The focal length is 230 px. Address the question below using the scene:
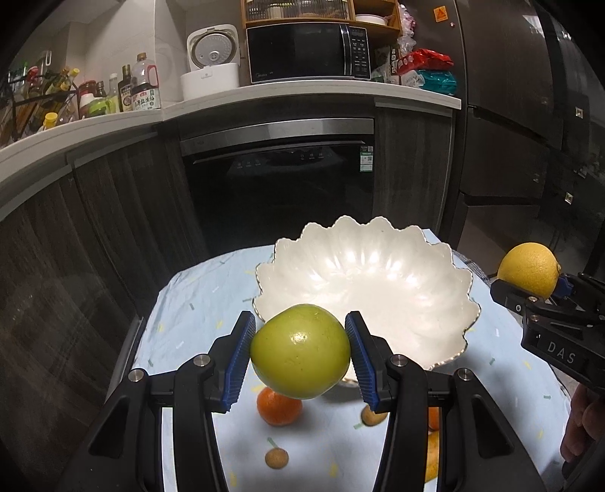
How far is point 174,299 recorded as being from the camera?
34.4cm

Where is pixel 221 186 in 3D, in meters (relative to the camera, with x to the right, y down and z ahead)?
(-0.245, -0.220, 0.669)

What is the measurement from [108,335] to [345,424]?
39.3 cm

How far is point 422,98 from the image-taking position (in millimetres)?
526

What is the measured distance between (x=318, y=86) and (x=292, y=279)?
525 mm

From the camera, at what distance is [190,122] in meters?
0.535

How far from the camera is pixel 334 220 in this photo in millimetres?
791

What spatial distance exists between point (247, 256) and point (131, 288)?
0.262m

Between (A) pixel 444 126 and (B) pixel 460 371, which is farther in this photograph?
(A) pixel 444 126

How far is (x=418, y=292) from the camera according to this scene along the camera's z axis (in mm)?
317

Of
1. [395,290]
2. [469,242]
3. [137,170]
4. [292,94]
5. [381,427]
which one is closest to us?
[381,427]

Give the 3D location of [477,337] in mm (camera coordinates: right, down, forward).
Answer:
(247, 113, 239)

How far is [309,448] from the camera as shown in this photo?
0.560 ft

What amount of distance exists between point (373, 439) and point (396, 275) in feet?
0.824

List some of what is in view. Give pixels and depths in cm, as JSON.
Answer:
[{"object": "blue-clothed table", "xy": [181, 303], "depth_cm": 33.7}, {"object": "green apple", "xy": [300, 352], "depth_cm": 8.6}, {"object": "white scalloped bowl", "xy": [378, 280], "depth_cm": 35.3}]

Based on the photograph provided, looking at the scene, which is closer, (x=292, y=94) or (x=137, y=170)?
(x=137, y=170)

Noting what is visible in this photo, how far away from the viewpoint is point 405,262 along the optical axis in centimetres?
35.2

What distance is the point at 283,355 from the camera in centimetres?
8.6
